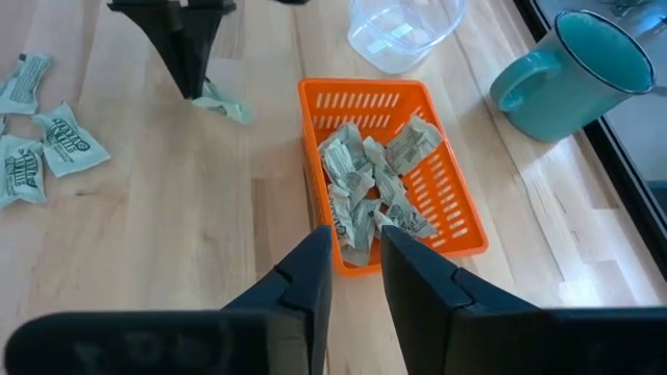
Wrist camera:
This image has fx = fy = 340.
Pixel 501,98 lies at roughly 35 centimeters from the camera.
Looking through the camera, pixel 205,102 is about 29 centimeters away.
The distance from the camera to the tray at 452,198 comes out to 26 centimeters.
Comparing pixel 93,207 with pixel 542,245, the object at greater depth is pixel 542,245.
